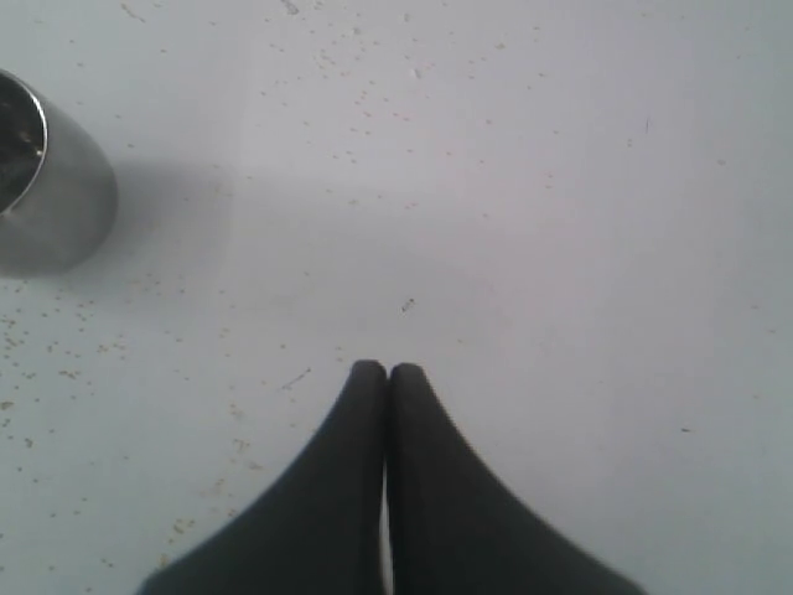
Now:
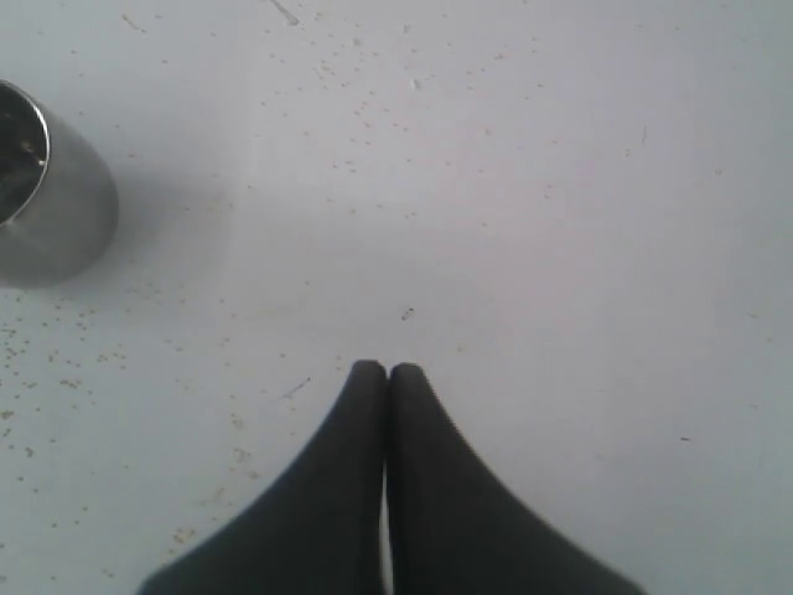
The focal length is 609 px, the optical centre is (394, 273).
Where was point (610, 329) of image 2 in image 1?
[611, 320]
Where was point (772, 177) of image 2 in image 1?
[775, 168]
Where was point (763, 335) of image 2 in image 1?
[765, 327]
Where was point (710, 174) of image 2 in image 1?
[713, 165]
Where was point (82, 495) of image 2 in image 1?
[81, 485]
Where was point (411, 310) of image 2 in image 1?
[411, 301]
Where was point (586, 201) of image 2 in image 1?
[588, 192]
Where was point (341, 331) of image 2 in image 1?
[341, 322]
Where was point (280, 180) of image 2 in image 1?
[280, 170]
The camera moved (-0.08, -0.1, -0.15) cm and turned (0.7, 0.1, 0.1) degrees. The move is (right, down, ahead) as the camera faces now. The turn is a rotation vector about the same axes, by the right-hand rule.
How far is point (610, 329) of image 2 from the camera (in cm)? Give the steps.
In image 1: (611, 320)
Lens distortion: small
With the camera's turn undone = (611, 320) rotated by (-0.7, -0.1, -0.1) degrees = (610, 327)
Shift in y = 327 - 329 = -2 px, too small to triangulate
Depth by eye ≈ 31.7 cm
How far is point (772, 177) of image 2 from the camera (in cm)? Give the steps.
In image 1: (775, 168)
Lens distortion: small
With the camera's turn undone = (775, 168) rotated by (-0.7, -0.1, -0.1) degrees = (773, 175)
Shift in y = 175 - 177 = -2 px, too small to triangulate
Depth by eye ≈ 34.7 cm
